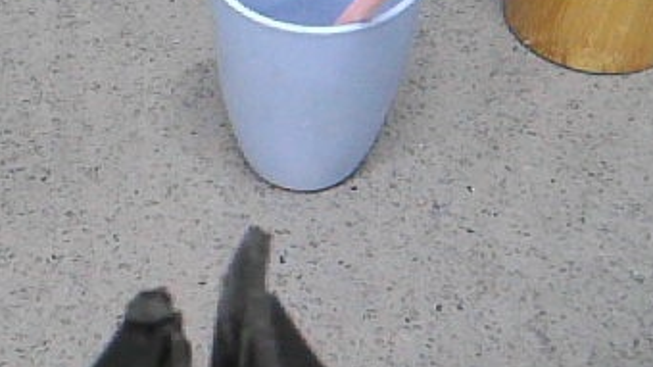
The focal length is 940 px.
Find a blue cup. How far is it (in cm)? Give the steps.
Position in the image: (310, 85)
Edge pixels: (217, 50), (415, 24)
Size in pixels = √((415 − 217)² + (50 − 24)²) = 200 px
Actual size ≈ 7.0 cm
Distance from the camera = focal length × actual size / size in pixels = 940 × 7.0 / 200 = 32.9 cm
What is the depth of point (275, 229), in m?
0.38
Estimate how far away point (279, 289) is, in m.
0.36
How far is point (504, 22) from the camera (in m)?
0.45
